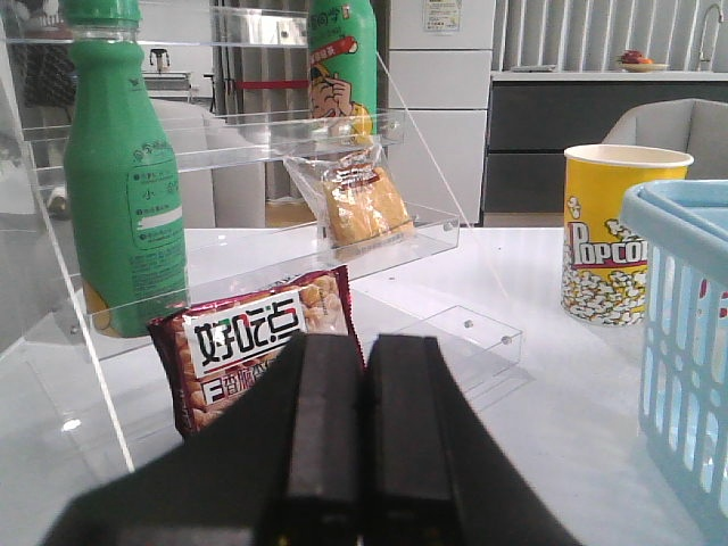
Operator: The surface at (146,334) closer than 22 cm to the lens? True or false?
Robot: false
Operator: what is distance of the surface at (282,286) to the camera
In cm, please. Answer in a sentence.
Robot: The depth is 38 cm.
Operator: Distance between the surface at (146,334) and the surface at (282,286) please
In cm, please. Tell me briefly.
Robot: Just about 9 cm.
